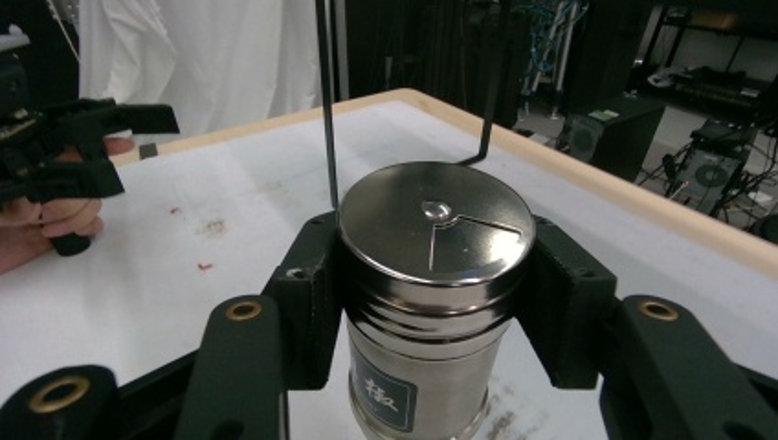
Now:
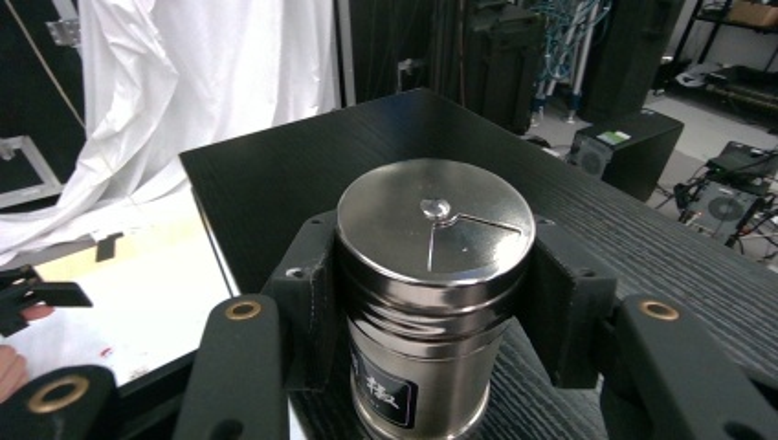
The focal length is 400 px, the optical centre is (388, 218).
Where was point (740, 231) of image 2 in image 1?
[725, 197]
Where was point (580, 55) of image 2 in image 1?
[562, 53]
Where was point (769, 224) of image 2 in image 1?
[746, 200]
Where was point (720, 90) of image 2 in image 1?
[687, 89]
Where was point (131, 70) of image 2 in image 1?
[130, 48]
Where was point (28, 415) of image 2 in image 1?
on the gripper
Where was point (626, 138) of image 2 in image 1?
[615, 115]
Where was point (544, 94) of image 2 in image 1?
[529, 90]
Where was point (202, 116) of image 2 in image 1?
[199, 101]
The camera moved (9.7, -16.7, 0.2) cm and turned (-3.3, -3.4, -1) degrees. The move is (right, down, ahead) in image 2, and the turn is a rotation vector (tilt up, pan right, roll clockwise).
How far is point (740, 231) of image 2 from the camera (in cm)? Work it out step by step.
In image 1: (725, 197)
Lens distortion: small
With the camera's turn undone = (725, 197) rotated by (3.3, 3.4, 1) degrees = (770, 178)
Parallax in y = 178 - 231 = -53 px
Pixels from centre = 178 - 218 = -40 px
Depth = (focal length · move down - pixels from centre · move ahead) / parallax = (400 · (-16.7) - (-40) · 0.2) / (-53) = (-6680 - (-8)) / (-53) = -6672 / (-53) = 125.9 cm
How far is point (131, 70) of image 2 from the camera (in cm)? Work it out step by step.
In image 1: (130, 48)
Lens distortion: small
With the camera's turn undone = (130, 48) rotated by (3.3, 3.4, 1) degrees = (159, 22)
Parallax in y = 22 - 70 = -48 px
Pixels from centre = 22 - 218 = -196 px
Depth = (focal length · move down - pixels from centre · move ahead) / parallax = (400 · (-16.7) - (-196) · 0.2) / (-48) = (-6680 - (-39.2)) / (-48) = -6640.8 / (-48) = 138.3 cm
